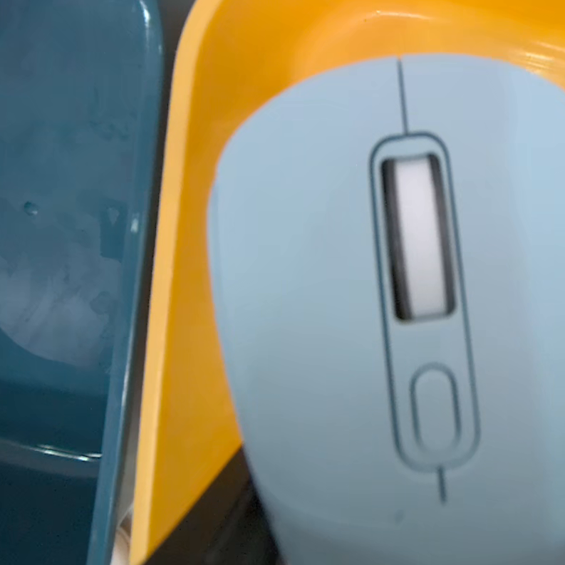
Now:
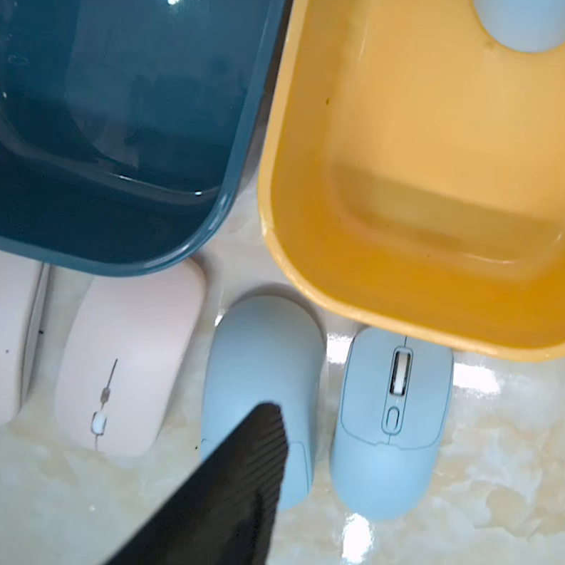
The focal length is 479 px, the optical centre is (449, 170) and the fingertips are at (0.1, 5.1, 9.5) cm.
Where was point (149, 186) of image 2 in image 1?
[58, 456]
